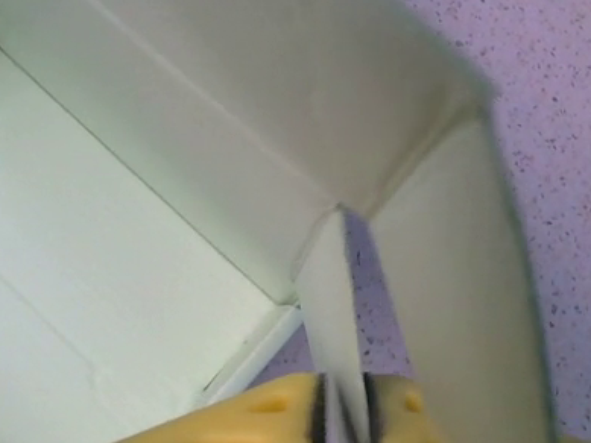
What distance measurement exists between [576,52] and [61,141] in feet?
0.95

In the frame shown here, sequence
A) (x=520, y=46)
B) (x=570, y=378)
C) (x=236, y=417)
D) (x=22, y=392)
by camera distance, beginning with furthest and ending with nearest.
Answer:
(x=520, y=46), (x=570, y=378), (x=22, y=392), (x=236, y=417)

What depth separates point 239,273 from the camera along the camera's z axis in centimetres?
21.4

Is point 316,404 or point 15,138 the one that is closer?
point 316,404

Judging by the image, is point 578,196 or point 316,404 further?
point 578,196

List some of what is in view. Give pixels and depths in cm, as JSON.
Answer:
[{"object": "box", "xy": [46, 252], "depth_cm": 21.2}]

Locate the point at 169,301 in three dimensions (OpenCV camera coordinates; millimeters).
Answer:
(-43, 27, 212)

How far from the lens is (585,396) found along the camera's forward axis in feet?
0.88

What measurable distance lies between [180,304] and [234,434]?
5.63 inches

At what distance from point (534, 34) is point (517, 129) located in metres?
0.07

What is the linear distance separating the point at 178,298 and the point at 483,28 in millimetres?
239

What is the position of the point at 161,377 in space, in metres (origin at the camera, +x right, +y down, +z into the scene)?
(-0.044, 0.052, 0.206)

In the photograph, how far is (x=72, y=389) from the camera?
0.666 ft

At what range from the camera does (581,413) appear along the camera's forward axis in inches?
10.49

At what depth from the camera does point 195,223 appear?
0.683 feet

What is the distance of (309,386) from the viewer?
8.4 cm

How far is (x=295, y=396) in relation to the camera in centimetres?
8.1

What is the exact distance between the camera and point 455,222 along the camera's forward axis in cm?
4.7
